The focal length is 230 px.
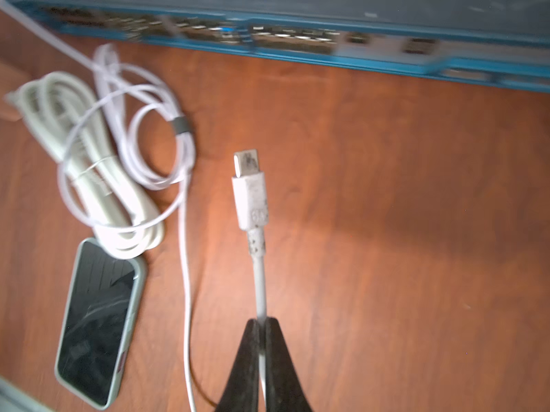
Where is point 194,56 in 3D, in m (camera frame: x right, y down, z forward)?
(-0.073, -0.126, 0.206)

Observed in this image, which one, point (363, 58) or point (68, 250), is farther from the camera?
point (68, 250)

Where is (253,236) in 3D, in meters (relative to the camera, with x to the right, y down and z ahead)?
(-0.008, 0.010, 0.084)

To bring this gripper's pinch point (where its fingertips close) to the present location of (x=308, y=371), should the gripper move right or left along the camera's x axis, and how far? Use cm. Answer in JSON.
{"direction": "right", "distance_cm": 3.0}

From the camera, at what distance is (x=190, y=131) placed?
20.2 centimetres

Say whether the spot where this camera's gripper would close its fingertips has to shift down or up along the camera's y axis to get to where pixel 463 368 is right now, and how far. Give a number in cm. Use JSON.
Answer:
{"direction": "down", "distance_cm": 5.7}

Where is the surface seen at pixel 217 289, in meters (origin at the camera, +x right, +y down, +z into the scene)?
(-0.052, 0.070, 0.205)

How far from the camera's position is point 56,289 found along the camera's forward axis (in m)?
0.24

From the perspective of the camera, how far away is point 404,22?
13.1 cm

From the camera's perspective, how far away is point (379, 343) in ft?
0.59

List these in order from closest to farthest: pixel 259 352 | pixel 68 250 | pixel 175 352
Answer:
pixel 259 352
pixel 175 352
pixel 68 250

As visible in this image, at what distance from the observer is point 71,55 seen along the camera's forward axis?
0.759ft

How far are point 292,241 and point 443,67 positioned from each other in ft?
0.50

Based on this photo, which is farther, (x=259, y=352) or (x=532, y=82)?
(x=532, y=82)

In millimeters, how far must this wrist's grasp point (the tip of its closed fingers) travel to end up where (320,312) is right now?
105

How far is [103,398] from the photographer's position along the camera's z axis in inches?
8.85

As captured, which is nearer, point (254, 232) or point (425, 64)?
point (254, 232)

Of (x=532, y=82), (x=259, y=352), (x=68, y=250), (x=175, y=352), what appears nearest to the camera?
(x=259, y=352)

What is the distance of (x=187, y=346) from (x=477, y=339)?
228 millimetres

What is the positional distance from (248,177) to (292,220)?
0.12m

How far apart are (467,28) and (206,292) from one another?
0.800ft

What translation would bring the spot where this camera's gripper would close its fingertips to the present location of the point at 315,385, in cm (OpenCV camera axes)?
(3.5, 8.6, 9.5)

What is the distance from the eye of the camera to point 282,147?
0.628 ft

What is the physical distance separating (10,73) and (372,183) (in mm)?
384

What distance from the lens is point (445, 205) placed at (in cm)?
16.9

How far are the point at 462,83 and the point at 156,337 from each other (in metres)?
0.32

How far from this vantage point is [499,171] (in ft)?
0.53
